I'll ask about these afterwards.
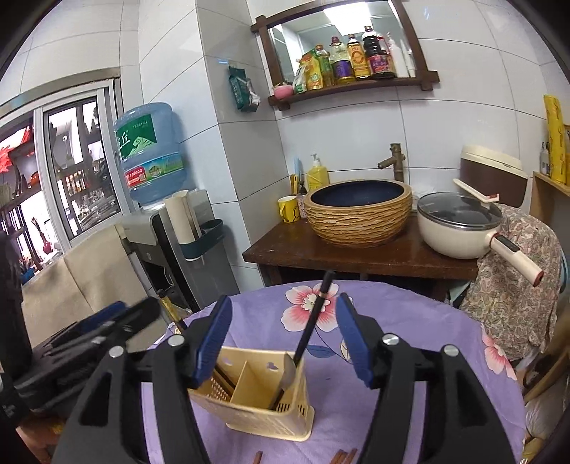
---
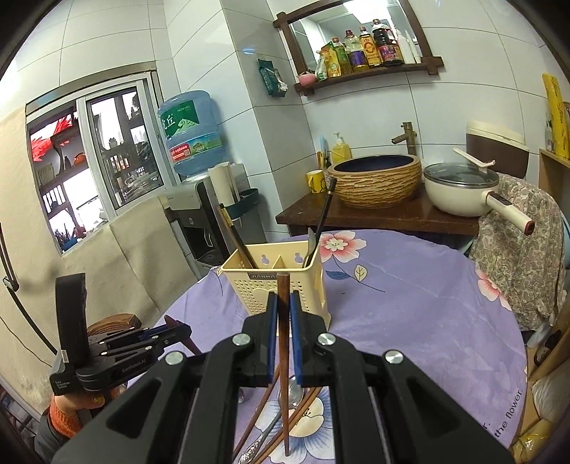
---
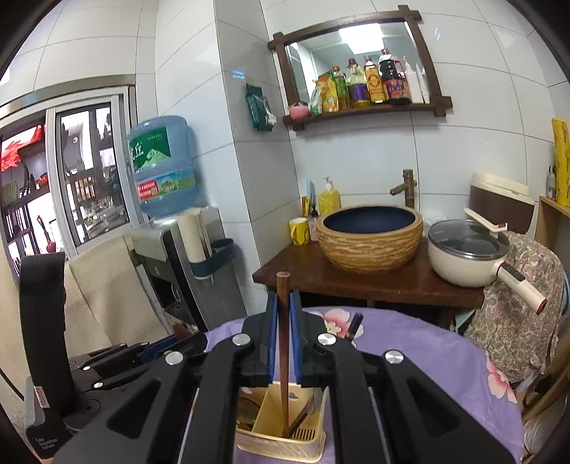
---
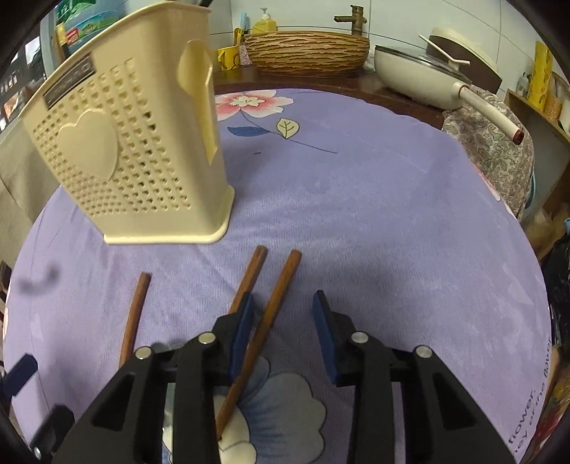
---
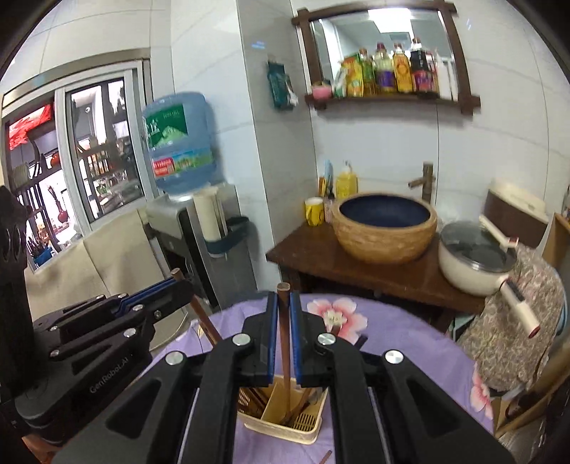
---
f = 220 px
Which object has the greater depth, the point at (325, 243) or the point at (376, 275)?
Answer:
The point at (325, 243).
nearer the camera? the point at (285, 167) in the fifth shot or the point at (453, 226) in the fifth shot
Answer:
The point at (453, 226) in the fifth shot.
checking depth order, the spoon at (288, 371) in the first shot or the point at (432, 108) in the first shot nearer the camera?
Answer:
The spoon at (288, 371) in the first shot.
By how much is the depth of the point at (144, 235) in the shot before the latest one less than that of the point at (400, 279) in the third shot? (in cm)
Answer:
43.0 cm.
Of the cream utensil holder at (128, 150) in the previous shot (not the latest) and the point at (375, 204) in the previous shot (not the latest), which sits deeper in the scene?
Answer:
The point at (375, 204) in the previous shot (not the latest).
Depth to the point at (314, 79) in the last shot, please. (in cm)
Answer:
79.2 cm.
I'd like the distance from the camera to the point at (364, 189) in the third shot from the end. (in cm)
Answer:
92.7 cm.
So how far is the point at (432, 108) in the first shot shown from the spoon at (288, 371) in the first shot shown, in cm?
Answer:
99.1 cm.
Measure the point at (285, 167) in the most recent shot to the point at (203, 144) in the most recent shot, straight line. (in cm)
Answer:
33.2 cm.
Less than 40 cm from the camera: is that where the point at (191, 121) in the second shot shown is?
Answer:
No.
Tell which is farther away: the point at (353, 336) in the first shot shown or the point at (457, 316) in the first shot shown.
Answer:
The point at (457, 316) in the first shot shown.
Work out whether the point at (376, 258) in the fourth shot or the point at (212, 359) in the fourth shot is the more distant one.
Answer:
The point at (376, 258) in the fourth shot.
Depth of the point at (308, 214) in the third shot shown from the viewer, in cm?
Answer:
103.6 cm.
